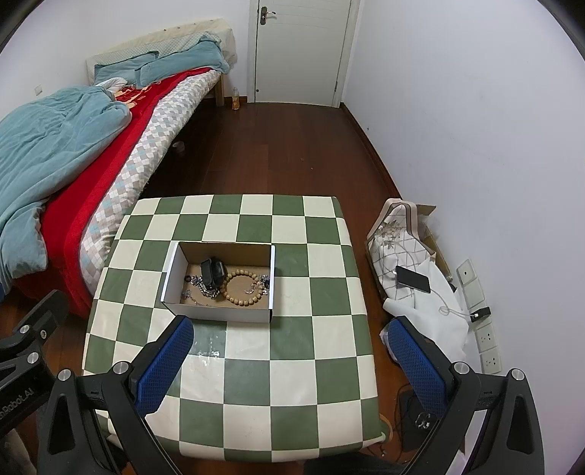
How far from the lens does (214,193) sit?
4.017 feet

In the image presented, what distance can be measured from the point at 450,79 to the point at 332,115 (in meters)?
1.488

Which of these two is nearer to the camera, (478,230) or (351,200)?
(478,230)

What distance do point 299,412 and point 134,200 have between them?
0.710 meters

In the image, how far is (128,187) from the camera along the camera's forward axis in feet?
1.924

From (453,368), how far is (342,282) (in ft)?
1.315

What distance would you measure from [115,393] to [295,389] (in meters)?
0.348

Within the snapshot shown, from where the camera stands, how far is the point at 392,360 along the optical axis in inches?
29.99

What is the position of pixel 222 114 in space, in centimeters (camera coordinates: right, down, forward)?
(-63.9, -114.6, 188.9)

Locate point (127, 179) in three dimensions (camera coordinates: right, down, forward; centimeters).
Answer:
(-52.1, -19.3, 59.6)

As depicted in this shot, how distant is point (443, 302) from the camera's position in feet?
2.241

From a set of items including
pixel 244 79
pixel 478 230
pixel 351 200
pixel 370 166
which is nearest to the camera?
pixel 478 230

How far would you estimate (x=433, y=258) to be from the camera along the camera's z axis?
84.3 cm

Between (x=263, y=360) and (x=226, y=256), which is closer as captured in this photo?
(x=263, y=360)

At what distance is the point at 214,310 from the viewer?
33.7 cm

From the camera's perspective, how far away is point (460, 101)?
65.5 cm

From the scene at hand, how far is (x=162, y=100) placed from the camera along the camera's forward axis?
95.7cm

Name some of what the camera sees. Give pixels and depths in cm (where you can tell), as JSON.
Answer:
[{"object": "phone", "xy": [412, 278], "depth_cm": 75.6}, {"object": "white cardboard box", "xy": [169, 280], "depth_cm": 35.2}, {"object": "silver chain", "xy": [205, 289]}, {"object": "wooden bead bracelet", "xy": [240, 286]}]
